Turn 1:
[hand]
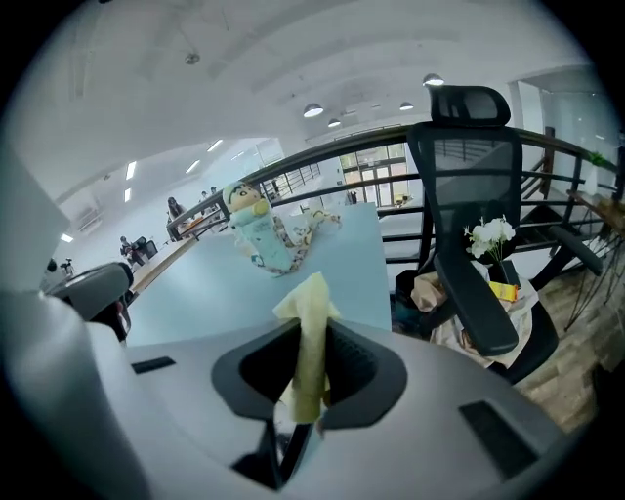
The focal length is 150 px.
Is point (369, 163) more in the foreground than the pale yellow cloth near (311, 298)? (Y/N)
N

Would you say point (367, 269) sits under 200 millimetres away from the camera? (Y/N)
N

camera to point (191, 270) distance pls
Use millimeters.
521

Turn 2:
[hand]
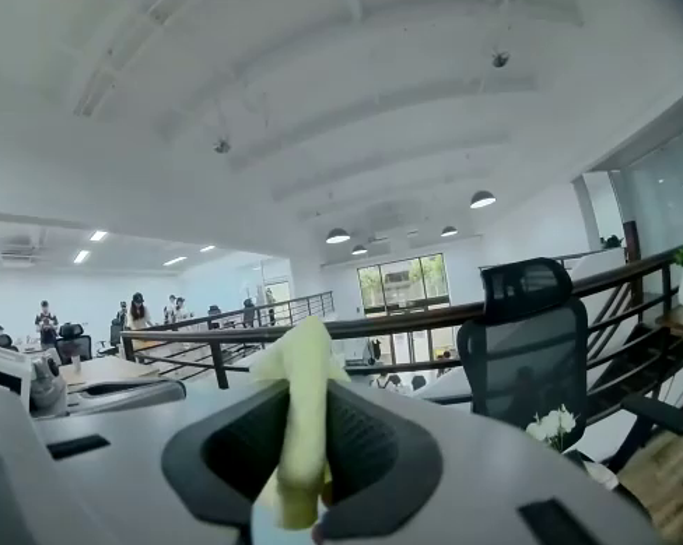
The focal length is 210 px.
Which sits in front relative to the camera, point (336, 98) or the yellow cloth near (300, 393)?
yellow cloth near (300, 393)

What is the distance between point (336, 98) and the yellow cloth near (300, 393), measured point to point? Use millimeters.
3444

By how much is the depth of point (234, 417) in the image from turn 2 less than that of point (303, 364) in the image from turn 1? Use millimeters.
25

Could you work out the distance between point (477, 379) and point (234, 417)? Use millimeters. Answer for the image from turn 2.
760

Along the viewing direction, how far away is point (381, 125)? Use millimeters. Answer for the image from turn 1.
4396

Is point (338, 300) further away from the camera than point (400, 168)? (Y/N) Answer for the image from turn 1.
N

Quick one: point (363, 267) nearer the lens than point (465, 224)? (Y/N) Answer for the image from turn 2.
N

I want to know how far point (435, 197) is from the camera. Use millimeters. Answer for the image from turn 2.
5434

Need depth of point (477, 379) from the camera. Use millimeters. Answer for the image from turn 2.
580

